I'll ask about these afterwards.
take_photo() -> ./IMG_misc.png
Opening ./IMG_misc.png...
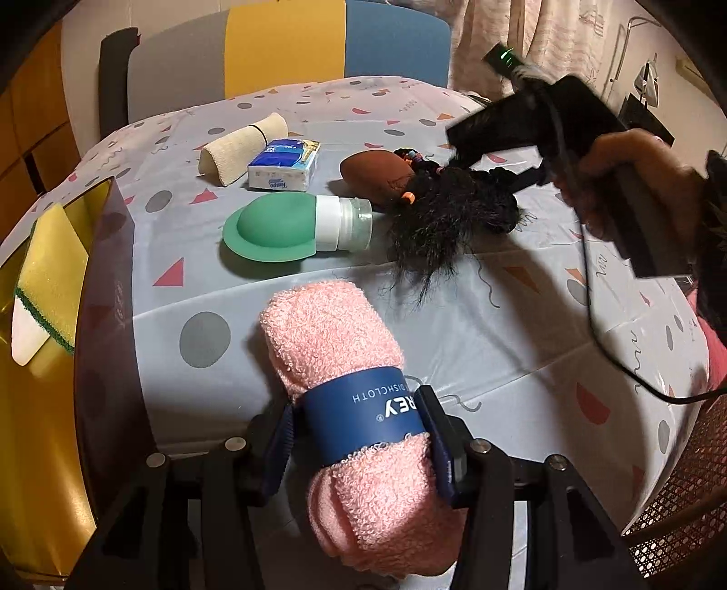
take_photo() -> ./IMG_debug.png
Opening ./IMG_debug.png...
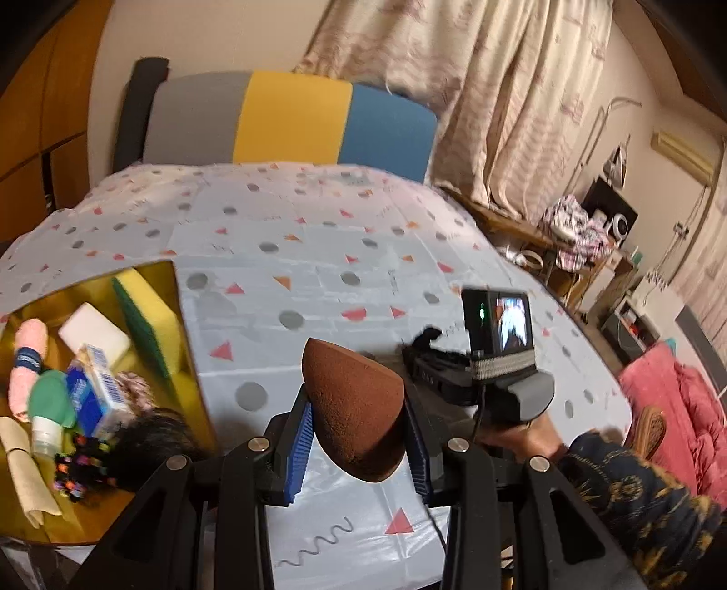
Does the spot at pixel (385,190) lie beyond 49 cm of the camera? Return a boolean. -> True
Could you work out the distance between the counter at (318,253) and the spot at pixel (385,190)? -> 37.4 cm.
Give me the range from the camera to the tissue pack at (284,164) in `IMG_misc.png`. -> 20.0 cm.
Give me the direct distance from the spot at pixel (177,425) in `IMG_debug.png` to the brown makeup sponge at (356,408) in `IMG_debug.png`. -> 14.7 cm.
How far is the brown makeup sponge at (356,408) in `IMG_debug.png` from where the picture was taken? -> 10.3 cm.
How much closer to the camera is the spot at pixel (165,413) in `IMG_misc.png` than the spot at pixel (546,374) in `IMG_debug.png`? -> 11.7 cm.
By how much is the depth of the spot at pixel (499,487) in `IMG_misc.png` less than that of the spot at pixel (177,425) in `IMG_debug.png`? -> 10.6 cm.
